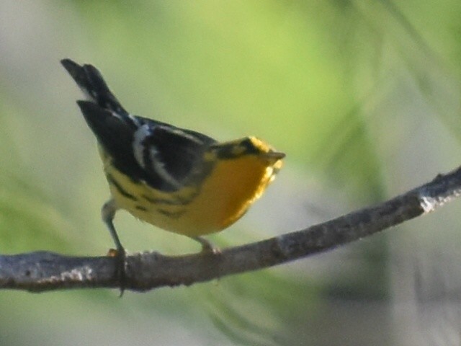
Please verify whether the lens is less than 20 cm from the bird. No.
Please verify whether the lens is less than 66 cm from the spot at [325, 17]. Yes.
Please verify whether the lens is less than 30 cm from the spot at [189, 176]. No.
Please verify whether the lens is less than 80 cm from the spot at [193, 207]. Yes.
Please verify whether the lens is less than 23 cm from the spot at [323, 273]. No.
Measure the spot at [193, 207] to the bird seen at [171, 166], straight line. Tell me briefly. Around 2.7 cm.
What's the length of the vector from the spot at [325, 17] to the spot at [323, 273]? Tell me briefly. Roughly 10.9 cm in a straight line.
